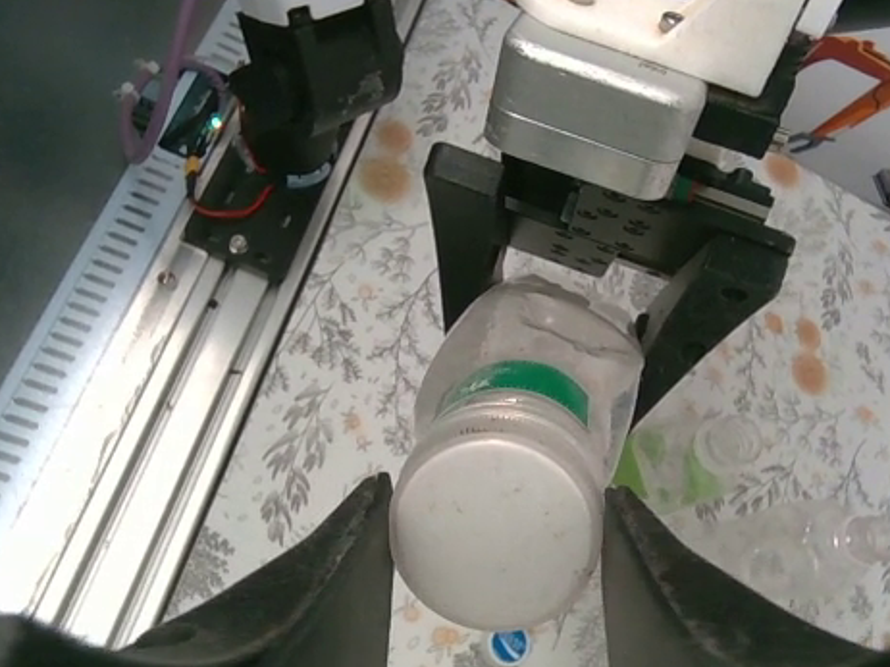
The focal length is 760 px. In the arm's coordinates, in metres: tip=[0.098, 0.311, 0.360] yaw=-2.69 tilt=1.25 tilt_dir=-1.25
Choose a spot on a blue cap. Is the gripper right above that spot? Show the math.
Blue cap: pixel (511, 646)
Where the gripper would land: (501, 501)
Error right in the image ≈ 0.147 m
Error up in the image ≈ -0.010 m
Image right, in the arm's axes = (cos(yaw), sin(yaw)) = (cos(-2.69), sin(-2.69)) = (-0.900, -0.436)
Image up, in the arm's axes = (-sin(yaw), cos(yaw)) = (0.436, -0.900)
Move = error right * image right + error up * image up = 0.147 * (-0.900, -0.436) + (-0.010) * (0.436, -0.900) = (-0.137, -0.055) m
Goal = tip + move = (0.098, 0.311) + (-0.137, -0.055) = (-0.039, 0.256) m
Length of the move = sqrt((-0.137)^2 + (-0.055)^2) = 0.148 m
Lined up (within 0.02 m)? 0.148 >= 0.02, so no
